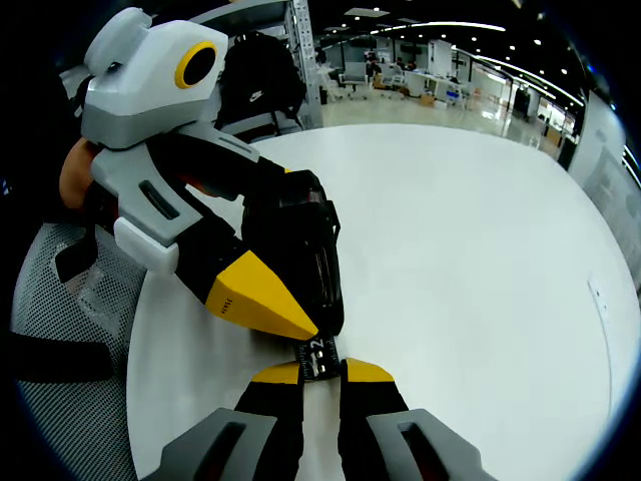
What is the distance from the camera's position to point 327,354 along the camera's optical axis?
0.356 ft

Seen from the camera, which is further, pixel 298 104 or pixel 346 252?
pixel 298 104

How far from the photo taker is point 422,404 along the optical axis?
102 mm

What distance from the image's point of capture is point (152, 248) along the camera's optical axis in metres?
0.06

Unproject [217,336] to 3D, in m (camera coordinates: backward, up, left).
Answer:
(-0.145, -0.064, 0.083)

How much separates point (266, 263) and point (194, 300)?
11.9 cm

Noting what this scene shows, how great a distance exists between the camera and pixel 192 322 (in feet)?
0.50

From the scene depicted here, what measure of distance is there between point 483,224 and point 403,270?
120 mm

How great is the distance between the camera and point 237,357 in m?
0.14

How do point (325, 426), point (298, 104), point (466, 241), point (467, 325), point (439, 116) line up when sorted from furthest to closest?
point (439, 116) > point (298, 104) > point (466, 241) > point (467, 325) > point (325, 426)

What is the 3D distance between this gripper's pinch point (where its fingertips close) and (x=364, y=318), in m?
0.04

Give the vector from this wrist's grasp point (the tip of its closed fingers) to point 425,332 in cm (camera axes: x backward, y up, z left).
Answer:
(-0.6, 0.7, -6.9)

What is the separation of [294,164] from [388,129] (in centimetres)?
21.4

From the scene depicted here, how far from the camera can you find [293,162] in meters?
0.30

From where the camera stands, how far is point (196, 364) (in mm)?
131

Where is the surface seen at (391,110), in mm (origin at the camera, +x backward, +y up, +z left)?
(-2560, 2201, -1039)

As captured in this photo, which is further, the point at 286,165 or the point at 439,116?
the point at 439,116

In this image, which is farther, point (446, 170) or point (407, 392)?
point (446, 170)

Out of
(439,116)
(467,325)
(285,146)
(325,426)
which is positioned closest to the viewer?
(325,426)

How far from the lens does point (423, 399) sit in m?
0.10

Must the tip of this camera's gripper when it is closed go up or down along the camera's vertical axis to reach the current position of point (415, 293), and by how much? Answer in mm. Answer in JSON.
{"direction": "up", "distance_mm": 33}

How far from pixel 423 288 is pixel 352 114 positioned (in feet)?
10.16

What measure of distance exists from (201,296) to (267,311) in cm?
3.0

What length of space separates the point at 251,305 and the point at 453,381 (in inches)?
5.43

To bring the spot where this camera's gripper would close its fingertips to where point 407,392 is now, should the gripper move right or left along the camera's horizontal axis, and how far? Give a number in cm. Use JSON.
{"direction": "right", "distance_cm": 5.1}

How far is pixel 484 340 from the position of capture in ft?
0.39

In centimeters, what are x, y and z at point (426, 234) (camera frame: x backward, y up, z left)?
(-18.1, 1.9, -9.6)
